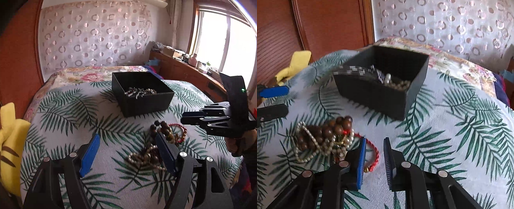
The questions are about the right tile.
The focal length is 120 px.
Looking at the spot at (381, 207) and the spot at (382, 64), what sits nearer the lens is the spot at (381, 207).
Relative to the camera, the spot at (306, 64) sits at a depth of 21.0 inches.
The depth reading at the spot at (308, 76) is 11.5 inches.
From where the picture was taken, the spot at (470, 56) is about 57.6 inches away.
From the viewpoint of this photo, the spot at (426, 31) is 63.5 inches away.
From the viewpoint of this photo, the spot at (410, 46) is 46.0 inches away.
